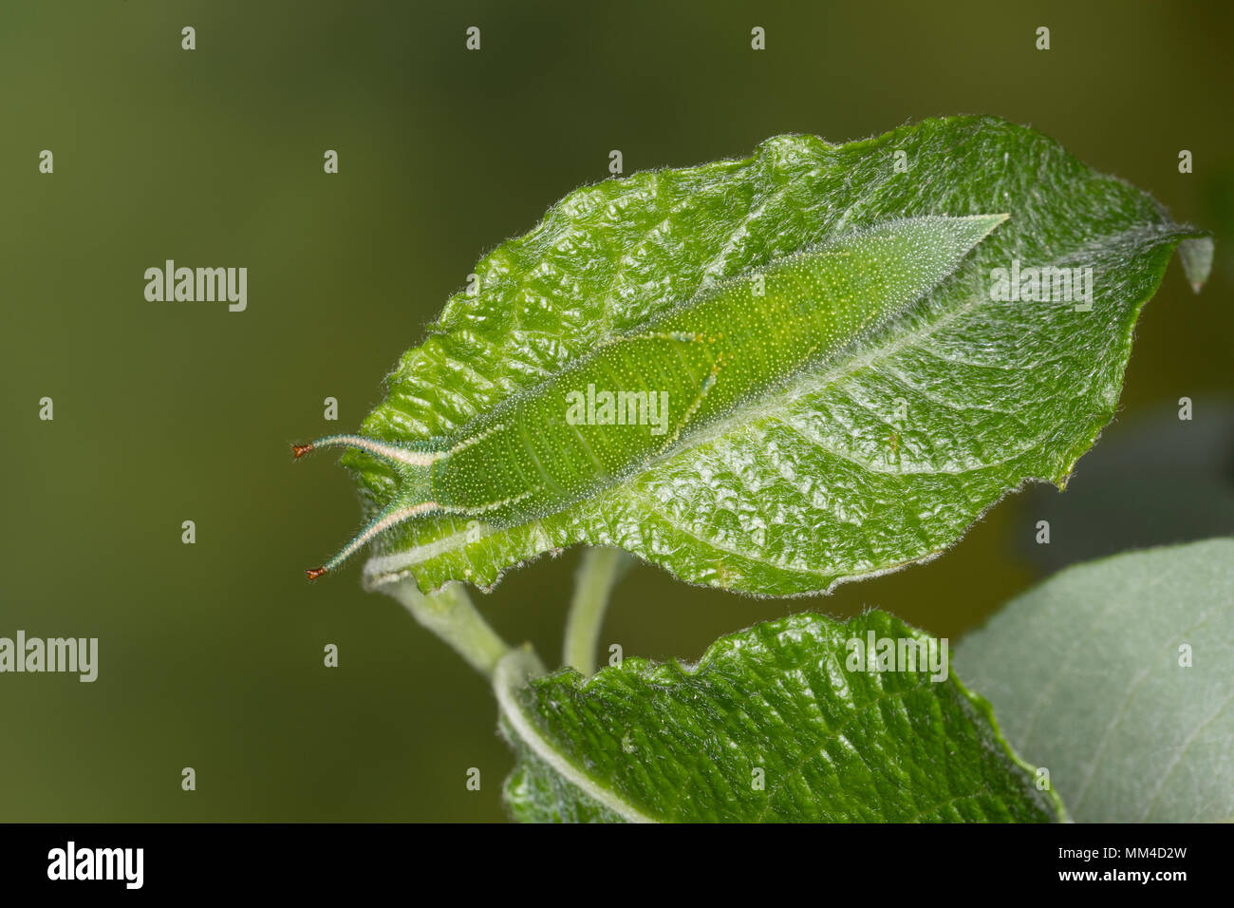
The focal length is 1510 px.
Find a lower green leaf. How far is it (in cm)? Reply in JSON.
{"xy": [766, 735], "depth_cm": 7.5}
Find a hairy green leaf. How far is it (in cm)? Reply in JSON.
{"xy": [832, 420], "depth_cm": 7.8}
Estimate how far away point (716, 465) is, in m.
0.079
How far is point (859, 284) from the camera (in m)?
0.078
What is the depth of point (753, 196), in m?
0.076
